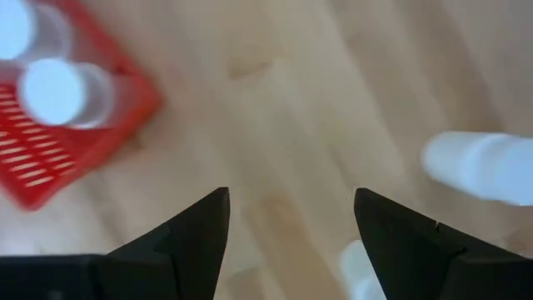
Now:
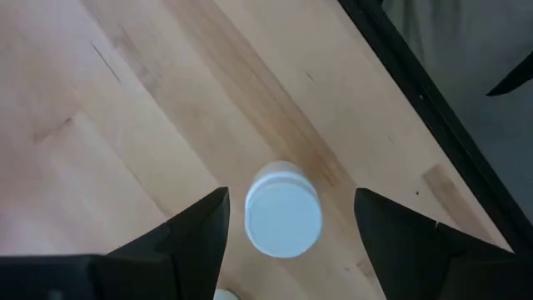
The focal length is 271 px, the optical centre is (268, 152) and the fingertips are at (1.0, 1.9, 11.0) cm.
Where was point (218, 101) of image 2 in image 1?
[411, 67]
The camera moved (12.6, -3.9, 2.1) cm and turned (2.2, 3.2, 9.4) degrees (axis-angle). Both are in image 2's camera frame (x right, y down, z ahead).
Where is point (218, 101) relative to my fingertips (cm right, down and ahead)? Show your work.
Same point in image 1: (411, 67)
Lens distortion: small
Without the rotation = (411, 67) rotated by (-2.2, -3.2, -9.4) degrees = (376, 60)
Disparity in x = 376 − 218 = 158 px
Pixels from centre = 376 − 268 = 108 px
Depth = (focal length × move right − pixels from centre × move ahead) ÷ disparity = (271 × 12.6 − 108 × 2.1) ÷ 158 = (3414.6 − 226.8) ÷ 158 = 3187.8 ÷ 158 = 20.2 cm
Right of the camera = (x − centre x) × depth ÷ focal length = (218 − 268) × 20.2 ÷ 271 = -3.7 cm
Down from the camera = (y − centre y) × depth ÷ focal length = (101 − 152) × 20.2 ÷ 271 = -3.8 cm
From the fingertips = (right, down, depth) − fingertips = (-3.7, -3.8, 20.2) − (1.0, 1.9, 11.0) = (-4.7, -5.7, 9.2) cm
Would closing now pinch that exact spot? no
